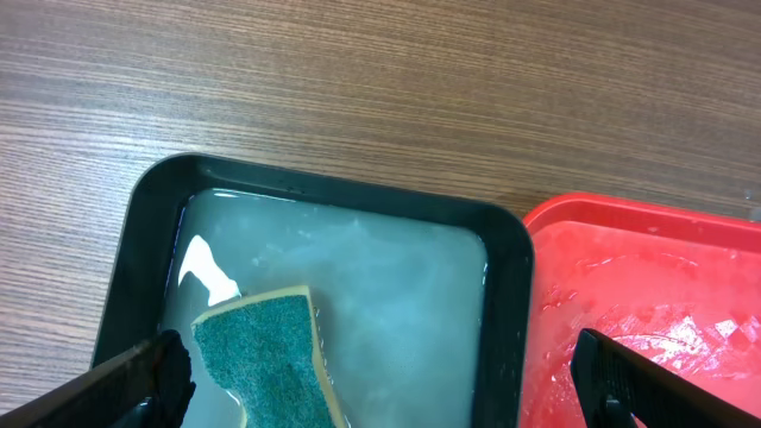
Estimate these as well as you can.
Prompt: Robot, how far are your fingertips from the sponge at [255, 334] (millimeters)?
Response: Looks like 101 millimeters.

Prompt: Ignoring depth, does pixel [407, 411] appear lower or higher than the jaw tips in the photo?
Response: Pixel [407, 411] is lower in the photo.

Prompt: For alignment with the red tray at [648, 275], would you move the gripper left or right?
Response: Right.

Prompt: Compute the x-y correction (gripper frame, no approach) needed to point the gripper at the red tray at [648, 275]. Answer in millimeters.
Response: It's 162 millimeters right and 62 millimeters down in the gripper's frame.

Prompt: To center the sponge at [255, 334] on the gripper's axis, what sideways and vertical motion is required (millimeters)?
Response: To line the gripper up with the sponge at [255, 334] in its own frame, it should move 57 millimeters left and 54 millimeters down.

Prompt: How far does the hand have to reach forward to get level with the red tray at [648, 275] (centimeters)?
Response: Still 12.1 centimeters.

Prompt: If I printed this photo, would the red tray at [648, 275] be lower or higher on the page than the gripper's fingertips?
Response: The red tray at [648, 275] is higher in the photo.

